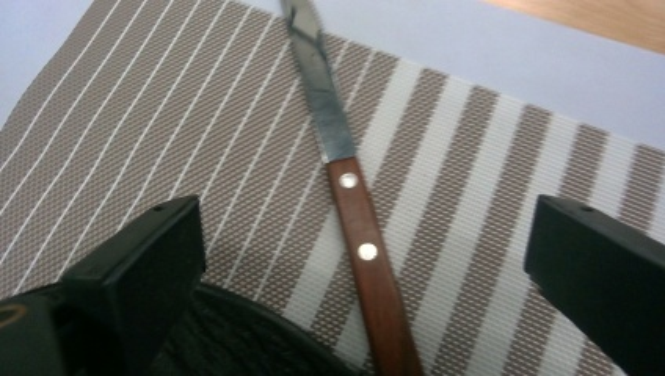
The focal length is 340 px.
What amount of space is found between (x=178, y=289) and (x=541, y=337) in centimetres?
12.2

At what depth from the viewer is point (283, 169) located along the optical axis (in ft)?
0.46

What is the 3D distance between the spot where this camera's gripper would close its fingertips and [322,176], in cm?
3.2

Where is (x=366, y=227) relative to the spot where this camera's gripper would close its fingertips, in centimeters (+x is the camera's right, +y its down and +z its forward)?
(0.4, 0.8, 1.1)

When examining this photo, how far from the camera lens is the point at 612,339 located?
0.07m

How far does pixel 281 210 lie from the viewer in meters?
0.14

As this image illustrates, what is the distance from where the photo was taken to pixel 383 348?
0.371 feet

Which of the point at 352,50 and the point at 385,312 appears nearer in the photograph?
the point at 385,312

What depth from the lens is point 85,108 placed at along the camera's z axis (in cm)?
15.3

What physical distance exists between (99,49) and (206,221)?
0.332 feet

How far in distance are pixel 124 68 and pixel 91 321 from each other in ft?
0.46

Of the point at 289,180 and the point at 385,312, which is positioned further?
the point at 289,180

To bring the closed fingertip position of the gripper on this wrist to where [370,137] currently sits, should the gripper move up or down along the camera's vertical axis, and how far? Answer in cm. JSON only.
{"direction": "up", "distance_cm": 2.8}

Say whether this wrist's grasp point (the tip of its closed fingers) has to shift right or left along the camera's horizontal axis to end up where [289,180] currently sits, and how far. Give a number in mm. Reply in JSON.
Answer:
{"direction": "left", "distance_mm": 26}

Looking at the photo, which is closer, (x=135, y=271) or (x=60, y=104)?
(x=135, y=271)

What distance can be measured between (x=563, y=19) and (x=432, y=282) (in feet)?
0.46

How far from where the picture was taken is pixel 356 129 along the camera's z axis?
0.470 feet

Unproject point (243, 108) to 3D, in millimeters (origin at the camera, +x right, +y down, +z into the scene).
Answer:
(-38, -34, 149)

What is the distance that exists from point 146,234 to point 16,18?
0.18 metres

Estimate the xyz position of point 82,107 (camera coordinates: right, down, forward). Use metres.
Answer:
(-0.113, -0.036, 0.153)

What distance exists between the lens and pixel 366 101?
146mm

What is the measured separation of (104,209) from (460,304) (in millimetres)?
147

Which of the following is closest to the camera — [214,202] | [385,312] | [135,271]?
[135,271]

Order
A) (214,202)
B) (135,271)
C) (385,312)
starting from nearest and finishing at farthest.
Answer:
(135,271), (385,312), (214,202)

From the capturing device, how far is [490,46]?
0.15 metres

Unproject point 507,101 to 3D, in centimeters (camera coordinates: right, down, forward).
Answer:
(7.4, -3.7, 14.3)

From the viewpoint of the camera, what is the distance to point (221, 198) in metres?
0.14
